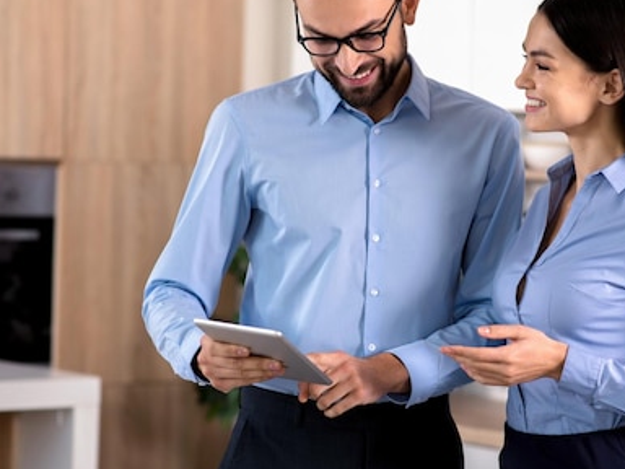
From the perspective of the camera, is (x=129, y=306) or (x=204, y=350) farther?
(x=129, y=306)

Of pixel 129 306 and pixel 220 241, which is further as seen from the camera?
pixel 129 306

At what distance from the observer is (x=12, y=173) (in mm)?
4720

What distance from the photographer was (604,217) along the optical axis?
1.98 meters

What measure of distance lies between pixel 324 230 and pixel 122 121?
2701 mm

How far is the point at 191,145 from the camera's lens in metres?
4.87

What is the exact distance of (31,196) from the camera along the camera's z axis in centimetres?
475

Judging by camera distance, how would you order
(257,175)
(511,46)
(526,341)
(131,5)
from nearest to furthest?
(526,341)
(257,175)
(511,46)
(131,5)

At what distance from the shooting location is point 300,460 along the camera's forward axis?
2.14 meters

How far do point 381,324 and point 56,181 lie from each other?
109 inches

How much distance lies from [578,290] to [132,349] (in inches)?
118

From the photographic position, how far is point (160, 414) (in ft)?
15.9

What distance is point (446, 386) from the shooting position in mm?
2114

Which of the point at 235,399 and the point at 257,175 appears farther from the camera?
the point at 235,399

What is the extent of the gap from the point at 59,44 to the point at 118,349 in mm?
997

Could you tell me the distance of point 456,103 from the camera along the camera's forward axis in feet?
7.44

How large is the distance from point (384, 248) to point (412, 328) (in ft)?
0.41

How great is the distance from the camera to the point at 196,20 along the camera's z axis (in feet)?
15.9

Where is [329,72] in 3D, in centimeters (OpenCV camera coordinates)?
(2, -24, 213)

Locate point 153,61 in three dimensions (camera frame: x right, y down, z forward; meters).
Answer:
(-0.52, -0.57, 4.79)

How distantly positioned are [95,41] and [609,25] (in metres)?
2.95

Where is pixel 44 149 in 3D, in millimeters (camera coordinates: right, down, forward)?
(-850, -272, 4660)

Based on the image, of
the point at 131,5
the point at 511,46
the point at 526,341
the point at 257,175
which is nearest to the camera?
the point at 526,341
